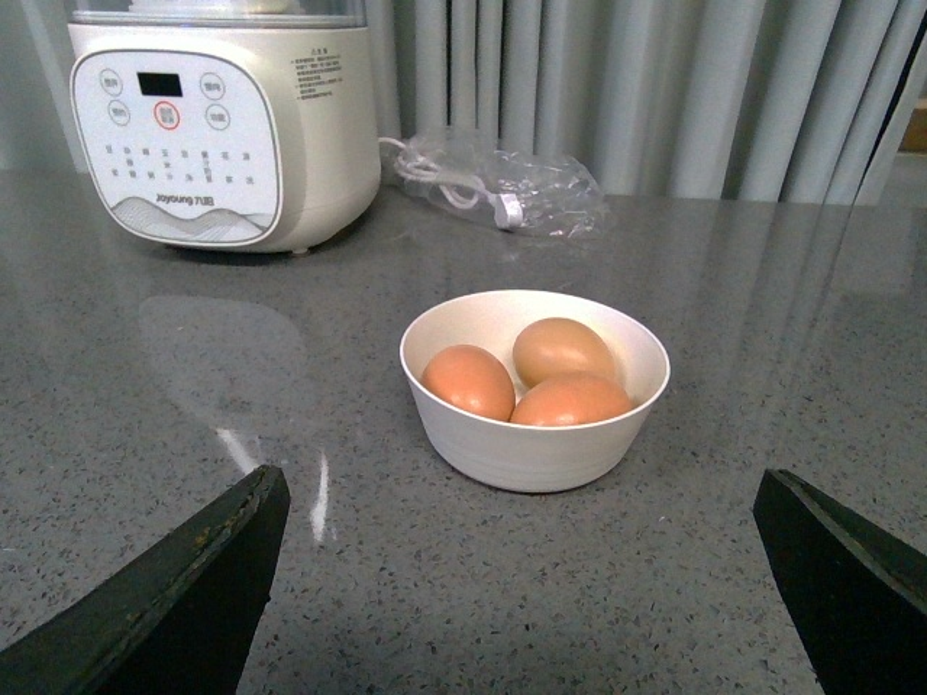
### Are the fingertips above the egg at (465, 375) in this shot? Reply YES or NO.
NO

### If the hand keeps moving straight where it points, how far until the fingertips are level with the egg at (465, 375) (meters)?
0.136

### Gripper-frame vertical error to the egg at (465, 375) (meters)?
down by 0.063

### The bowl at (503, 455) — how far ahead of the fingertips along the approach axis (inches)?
4.0

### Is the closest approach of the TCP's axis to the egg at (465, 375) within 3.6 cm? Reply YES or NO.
NO

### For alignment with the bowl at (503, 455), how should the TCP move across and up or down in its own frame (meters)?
right by 0.007, then down by 0.078

